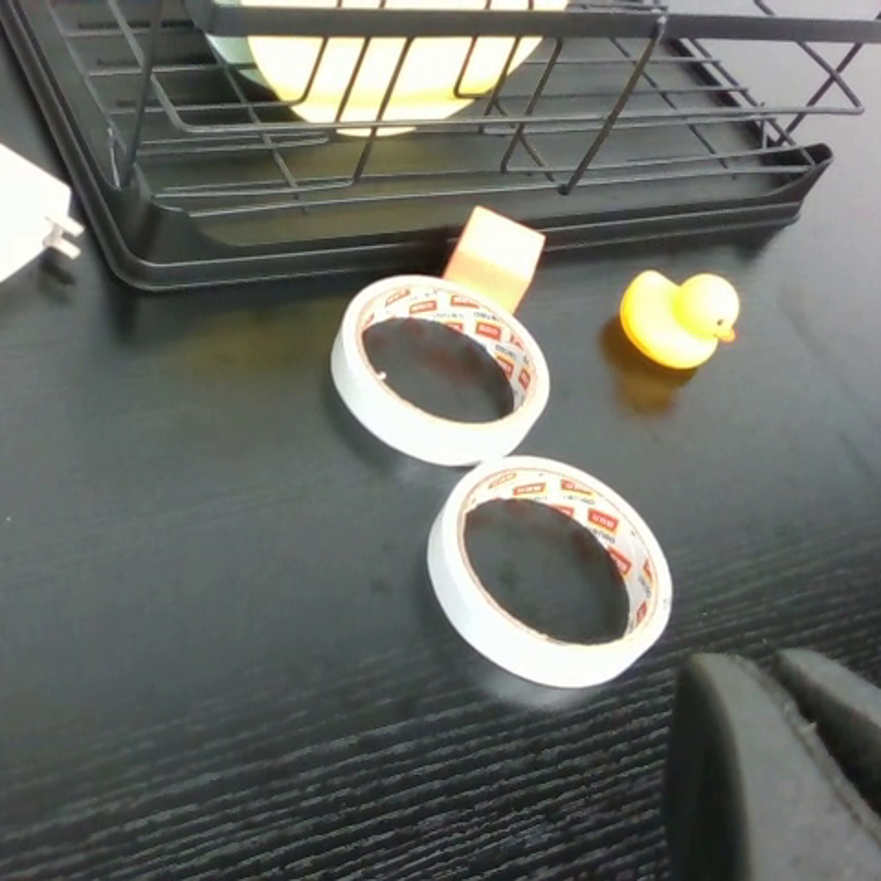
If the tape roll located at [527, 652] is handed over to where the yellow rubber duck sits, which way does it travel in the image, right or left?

Right.

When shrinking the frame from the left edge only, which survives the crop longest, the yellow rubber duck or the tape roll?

The yellow rubber duck.

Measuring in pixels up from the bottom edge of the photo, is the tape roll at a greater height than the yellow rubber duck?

No.

